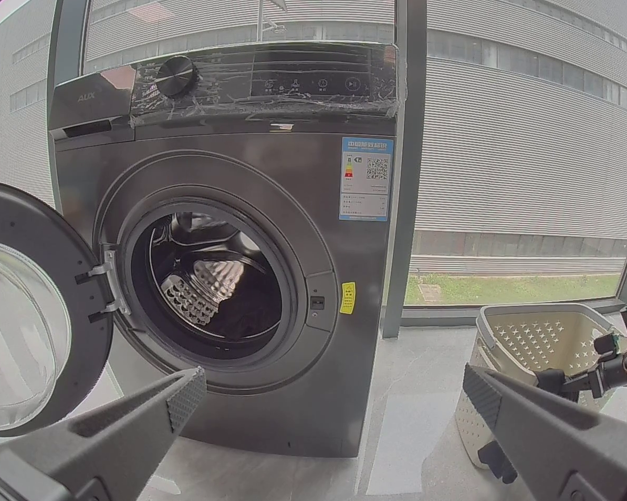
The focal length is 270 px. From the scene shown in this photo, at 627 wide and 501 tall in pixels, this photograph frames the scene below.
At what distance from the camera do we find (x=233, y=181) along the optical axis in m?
0.365

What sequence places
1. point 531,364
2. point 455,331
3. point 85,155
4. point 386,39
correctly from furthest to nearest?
point 455,331
point 386,39
point 531,364
point 85,155

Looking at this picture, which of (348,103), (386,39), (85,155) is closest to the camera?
(348,103)

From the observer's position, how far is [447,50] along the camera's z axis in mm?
725

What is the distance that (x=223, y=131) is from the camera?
33.5 centimetres

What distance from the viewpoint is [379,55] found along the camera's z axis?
289mm

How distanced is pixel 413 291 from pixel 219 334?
810 mm

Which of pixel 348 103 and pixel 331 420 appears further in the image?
pixel 331 420

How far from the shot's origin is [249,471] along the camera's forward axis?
1.787ft

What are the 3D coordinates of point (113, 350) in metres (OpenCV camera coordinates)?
(-0.439, 0.224, 0.509)

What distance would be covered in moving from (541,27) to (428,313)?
1266mm

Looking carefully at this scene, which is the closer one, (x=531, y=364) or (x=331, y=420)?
(x=331, y=420)

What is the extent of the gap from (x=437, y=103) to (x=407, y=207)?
38.3 cm

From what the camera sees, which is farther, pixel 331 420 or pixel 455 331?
pixel 455 331

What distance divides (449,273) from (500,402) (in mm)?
1096

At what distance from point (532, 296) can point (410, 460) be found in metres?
0.987

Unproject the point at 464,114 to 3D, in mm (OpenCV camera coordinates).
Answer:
(525, -474, 804)

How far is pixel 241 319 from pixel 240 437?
29.4 centimetres

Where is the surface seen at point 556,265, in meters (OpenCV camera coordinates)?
(1.126, 0.085, 0.994)

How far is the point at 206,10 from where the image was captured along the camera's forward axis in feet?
2.507

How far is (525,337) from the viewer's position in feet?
2.053

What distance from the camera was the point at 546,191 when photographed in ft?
2.856

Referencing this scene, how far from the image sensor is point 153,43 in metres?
0.818
